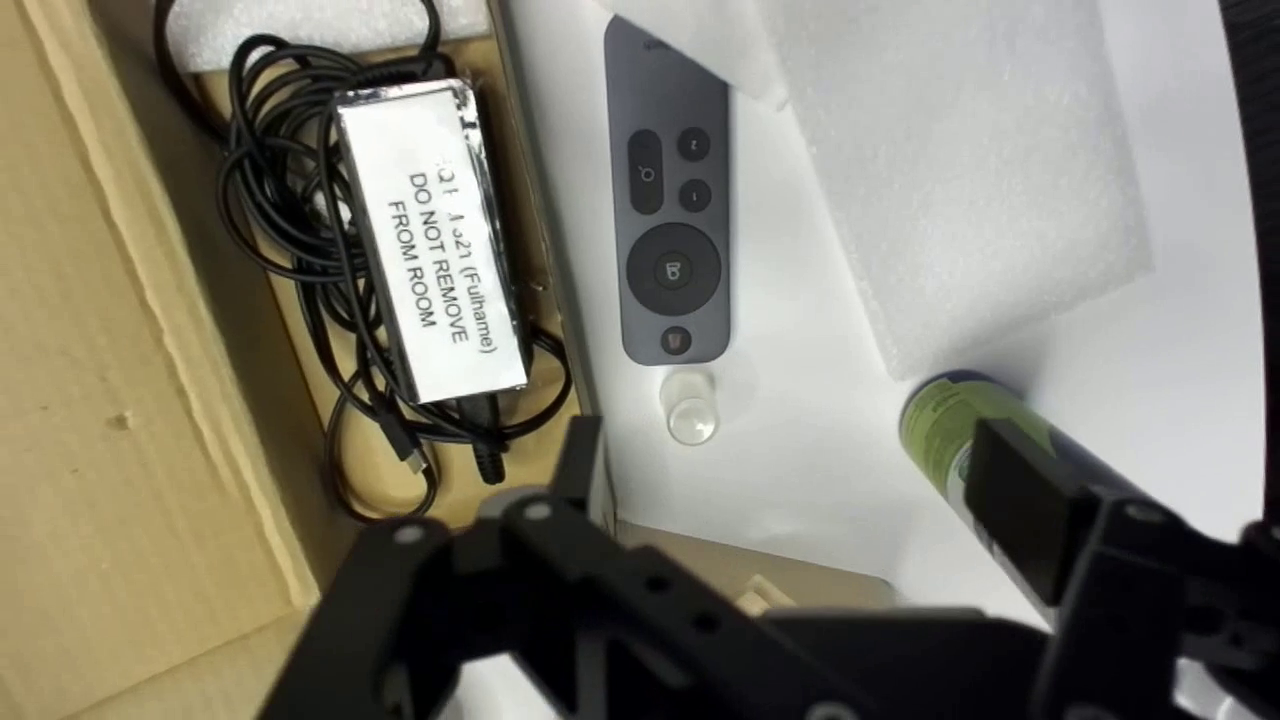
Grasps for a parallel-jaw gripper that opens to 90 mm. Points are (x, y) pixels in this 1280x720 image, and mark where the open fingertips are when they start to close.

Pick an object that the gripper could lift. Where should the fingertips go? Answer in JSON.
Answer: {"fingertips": [[644, 431], [732, 387]]}

